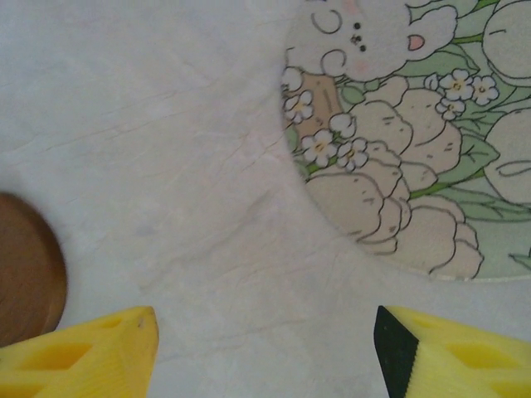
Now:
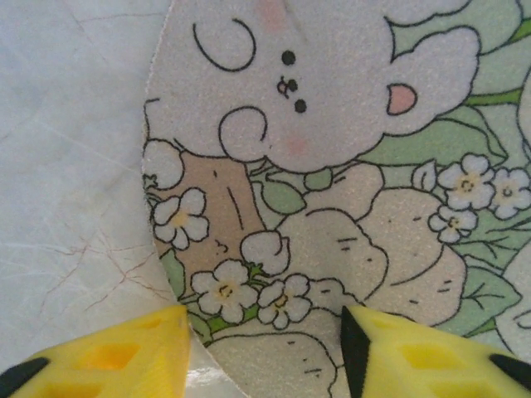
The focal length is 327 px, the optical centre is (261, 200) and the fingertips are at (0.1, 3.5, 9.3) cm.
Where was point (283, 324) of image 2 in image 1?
[351, 168]
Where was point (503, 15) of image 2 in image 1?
out of view
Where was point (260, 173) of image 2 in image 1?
[341, 82]
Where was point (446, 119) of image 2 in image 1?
[441, 51]
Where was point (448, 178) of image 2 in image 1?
[445, 82]
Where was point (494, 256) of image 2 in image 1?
[478, 128]
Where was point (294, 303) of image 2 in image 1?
[358, 155]
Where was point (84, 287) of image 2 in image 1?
[243, 156]
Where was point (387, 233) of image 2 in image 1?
[411, 114]
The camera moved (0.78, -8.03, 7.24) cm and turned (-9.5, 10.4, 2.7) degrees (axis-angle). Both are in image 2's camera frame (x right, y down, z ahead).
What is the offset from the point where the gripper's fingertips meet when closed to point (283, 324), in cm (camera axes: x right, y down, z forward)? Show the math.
Same point in image 1: (351, 168)
Lens distortion: small
Corrected for the turn = (351, 168) rotated by (9.5, -10.4, -2.7) degrees = (288, 111)
Parallax in y = 111 - 324 = -213 px
Pixels from centre = 111 - 200 = -89 px
Depth = (focal length · move down - pixels from centre · move ahead) / parallax = (327 · (-8.03) - (-89) · 7.24) / (-213) = (-2625.81 - (-644.36)) / (-213) = -1981.45 / (-213) = 9.3 cm
Right of the camera = (x - centre x) · depth / focal length = (283 - 261) · 9.3 / 327 = 0.6 cm
Down from the camera = (y - centre y) · depth / focal length = (324 - 200) · 9.3 / 327 = 3.5 cm
Offset = (right, down, depth) - fingertips = (0.6, 3.5, 9.3) - (0.1, 3.5, 9.3) = (0.5, 0.0, 0.0) cm
Would the fingertips close on that exact spot? yes
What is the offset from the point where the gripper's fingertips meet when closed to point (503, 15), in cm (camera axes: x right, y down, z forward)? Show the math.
Same point in image 1: out of view, so can't triangulate
Depth by eye ≈ 7.6 cm
Right of the camera = (x - centre x) · depth / focal length = (503 - 261) · 7.6 / 327 = 5.6 cm
Down from the camera = (y - centre y) · depth / focal length = (15 - 200) · 7.6 / 327 = -4.3 cm
Offset = (right, down, depth) - fingertips = (5.6, -4.3, 7.6) - (0.1, 3.5, 9.3) = (5.5, -7.8, -1.7) cm
Would the fingertips close on that exact spot? no
